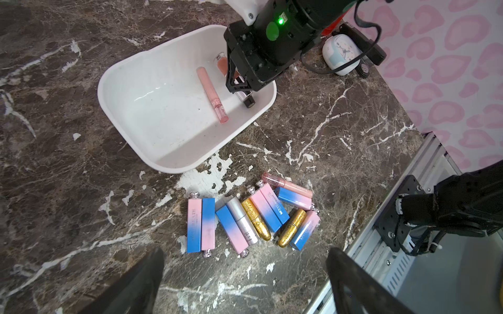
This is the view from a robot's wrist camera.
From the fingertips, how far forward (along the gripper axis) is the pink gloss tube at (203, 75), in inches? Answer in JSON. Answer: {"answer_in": 11}
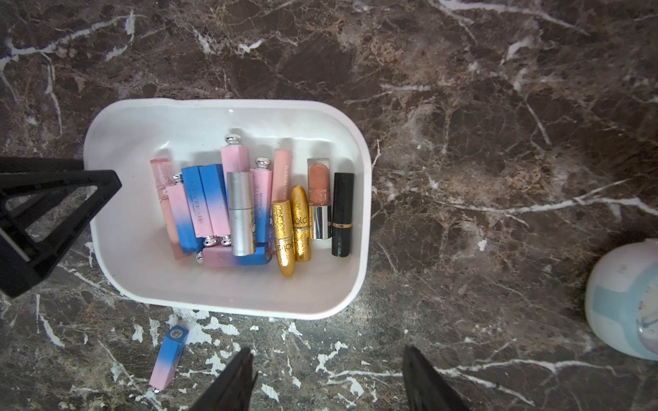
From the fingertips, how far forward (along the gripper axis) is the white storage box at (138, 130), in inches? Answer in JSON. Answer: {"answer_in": 6}
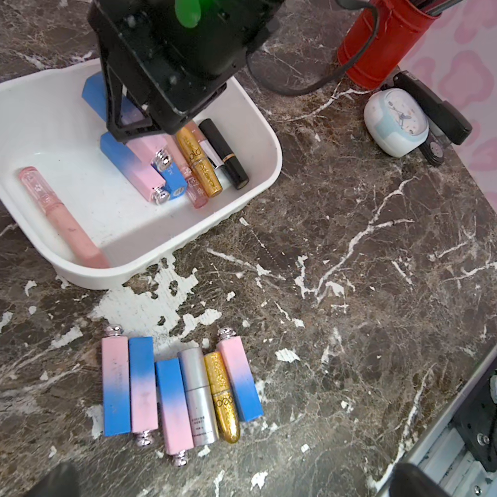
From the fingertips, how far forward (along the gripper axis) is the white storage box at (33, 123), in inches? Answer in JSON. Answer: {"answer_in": 10}
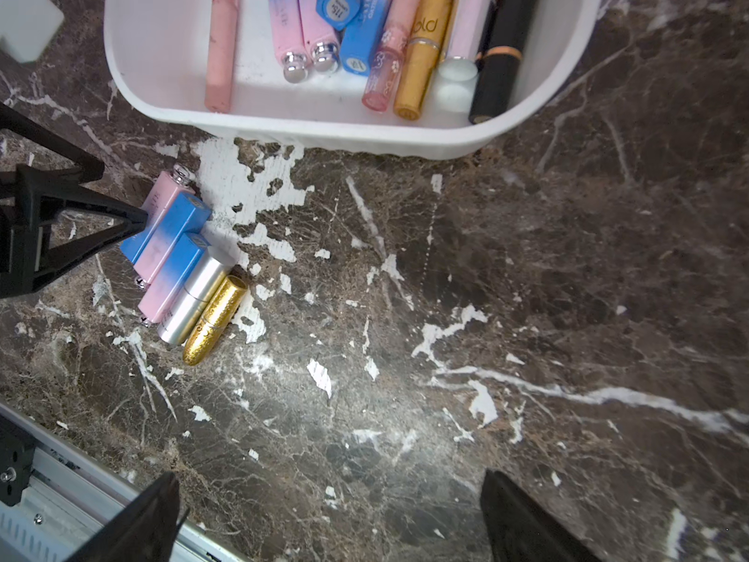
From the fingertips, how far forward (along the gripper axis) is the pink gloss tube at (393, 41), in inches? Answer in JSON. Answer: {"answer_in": 6}
